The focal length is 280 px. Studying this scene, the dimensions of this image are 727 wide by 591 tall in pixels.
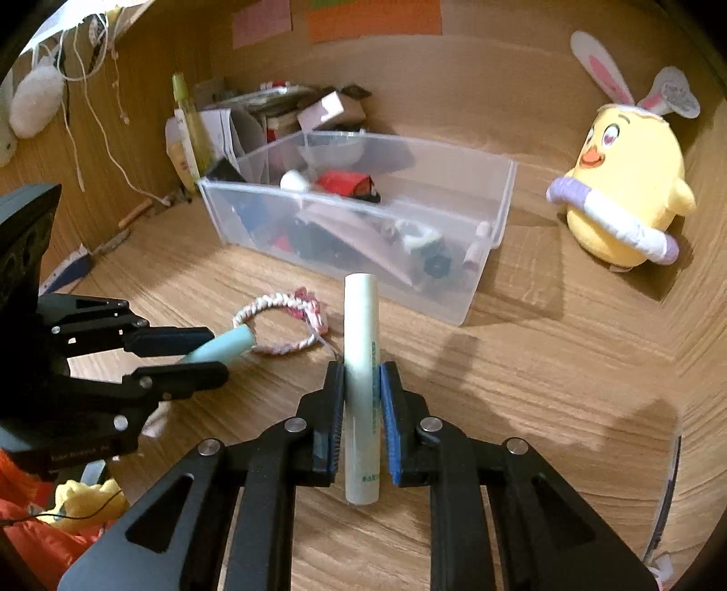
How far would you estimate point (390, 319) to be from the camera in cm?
19.2

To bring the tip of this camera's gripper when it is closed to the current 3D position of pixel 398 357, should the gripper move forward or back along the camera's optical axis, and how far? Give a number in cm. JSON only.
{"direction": "forward", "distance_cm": 4.1}

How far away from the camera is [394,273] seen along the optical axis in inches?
7.08

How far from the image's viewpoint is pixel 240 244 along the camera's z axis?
267 mm

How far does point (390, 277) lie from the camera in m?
0.186

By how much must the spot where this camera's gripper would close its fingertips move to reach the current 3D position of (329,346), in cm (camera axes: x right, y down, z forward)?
(-1.9, -0.8, 4.9)

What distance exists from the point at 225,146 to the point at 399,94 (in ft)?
0.841

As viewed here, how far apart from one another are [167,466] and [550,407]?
0.776ft

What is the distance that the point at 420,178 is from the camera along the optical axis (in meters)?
0.276

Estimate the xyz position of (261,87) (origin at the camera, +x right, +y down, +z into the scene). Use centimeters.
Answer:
(-17.4, -38.6, 37.6)

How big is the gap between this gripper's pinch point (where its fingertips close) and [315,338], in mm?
62

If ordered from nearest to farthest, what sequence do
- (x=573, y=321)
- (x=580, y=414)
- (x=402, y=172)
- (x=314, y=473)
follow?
(x=314, y=473), (x=580, y=414), (x=573, y=321), (x=402, y=172)

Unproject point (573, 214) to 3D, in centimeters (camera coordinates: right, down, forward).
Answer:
(21.2, -8.6, 20.7)

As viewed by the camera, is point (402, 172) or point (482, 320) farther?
point (402, 172)

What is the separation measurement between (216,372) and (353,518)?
10.4 centimetres

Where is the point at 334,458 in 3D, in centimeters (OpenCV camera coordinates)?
(-0.7, 4.4, 7.0)

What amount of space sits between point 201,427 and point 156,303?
0.150 meters

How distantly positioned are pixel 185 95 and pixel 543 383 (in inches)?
20.66

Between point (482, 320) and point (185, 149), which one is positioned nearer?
point (482, 320)

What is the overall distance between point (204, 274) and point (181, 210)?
21.8cm

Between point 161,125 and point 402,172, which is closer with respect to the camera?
point 402,172

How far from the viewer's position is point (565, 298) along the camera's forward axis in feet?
0.622

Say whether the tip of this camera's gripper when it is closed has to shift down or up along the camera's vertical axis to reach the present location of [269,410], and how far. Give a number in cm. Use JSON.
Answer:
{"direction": "down", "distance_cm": 2.7}

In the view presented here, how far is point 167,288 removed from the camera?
237 mm

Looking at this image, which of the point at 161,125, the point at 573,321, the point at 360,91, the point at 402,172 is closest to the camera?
the point at 573,321

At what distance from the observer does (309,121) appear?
0.328 meters

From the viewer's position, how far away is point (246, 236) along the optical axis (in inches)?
9.76
